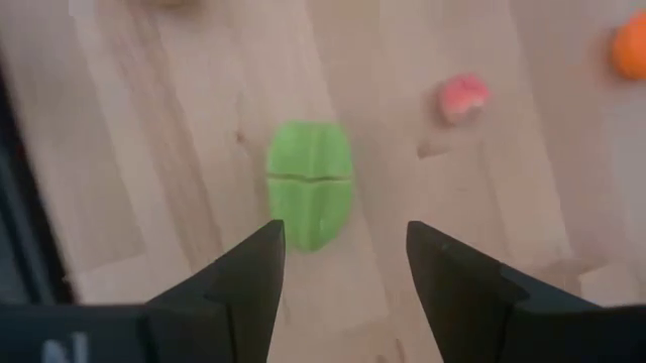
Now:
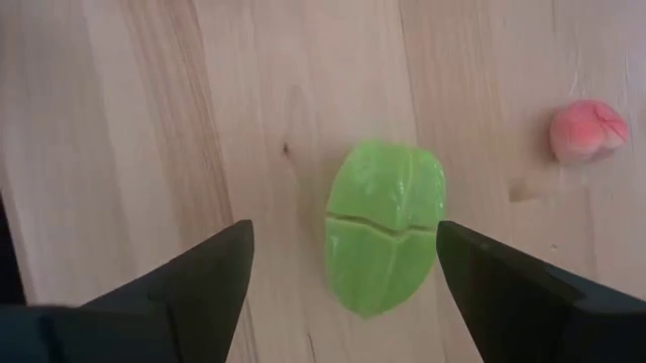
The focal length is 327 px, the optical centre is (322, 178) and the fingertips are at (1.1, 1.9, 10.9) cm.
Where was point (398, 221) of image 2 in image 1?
[315, 174]
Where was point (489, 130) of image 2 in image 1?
[392, 106]
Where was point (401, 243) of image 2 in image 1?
[319, 188]
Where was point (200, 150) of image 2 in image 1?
[177, 146]
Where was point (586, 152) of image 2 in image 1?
[461, 113]
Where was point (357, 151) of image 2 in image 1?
[283, 130]
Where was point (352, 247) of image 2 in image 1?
[288, 198]
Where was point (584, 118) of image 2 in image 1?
[456, 89]
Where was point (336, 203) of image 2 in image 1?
[273, 168]
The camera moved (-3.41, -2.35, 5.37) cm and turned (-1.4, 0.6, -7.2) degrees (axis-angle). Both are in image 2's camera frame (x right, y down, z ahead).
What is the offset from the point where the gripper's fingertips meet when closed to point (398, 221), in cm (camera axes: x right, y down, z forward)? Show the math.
Same point in image 1: (315, 174)
Lens distortion: small
With the camera's turn undone = (315, 174) rotated by (1.4, -0.6, 7.2) degrees = (313, 165)
Parallax in x = 313 - 398 = -85 px
Pixels from centre = 313 - 322 = -9 px
Depth = (focal length · move right - pixels from centre · move ahead) / parallax = (327 · (-3.41) - (-9) · 5.37) / (-85) = (-1115.07 - (-48.33)) / (-85) = -1066.74 / (-85) = 12.5 cm
Right of the camera = (x - centre x) · depth / focal length = (398 - 322) · 12.5 / 327 = 2.9 cm
Down from the camera = (y - centre y) · depth / focal length = (221 - 178) · 12.5 / 327 = 1.6 cm
Offset = (right, down, depth) - fingertips = (2.9, 1.6, 12.5) - (1.1, 1.9, 10.9) = (1.8, -0.3, 1.6) cm
Would the fingertips close on that exact spot? no
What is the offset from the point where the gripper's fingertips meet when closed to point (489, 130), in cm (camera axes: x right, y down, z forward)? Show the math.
Same point in image 1: (392, 106)
Lens distortion: small
With the camera's turn undone = (392, 106) rotated by (1.4, -0.6, 7.2) degrees = (398, 107)
Parallax in x = 398 - 489 = -91 px
Pixels from centre = 398 - 322 = 76 px
Depth = (focal length · move right - pixels from centre · move ahead) / parallax = (327 · (-3.41) - 76 · 5.37) / (-91) = (-1115.07 - 408.12) / (-91) = -1523.19 / (-91) = 16.7 cm
Right of the camera = (x - centre x) · depth / focal length = (489 - 322) · 16.7 / 327 = 8.5 cm
Down from the camera = (y - centre y) · depth / focal length = (130 - 178) · 16.7 / 327 = -2.5 cm
Offset = (right, down, depth) - fingertips = (8.5, -2.5, 16.7) - (1.1, 1.9, 10.9) = (7.4, -4.4, 5.8) cm
Would the fingertips close on that exact spot? no
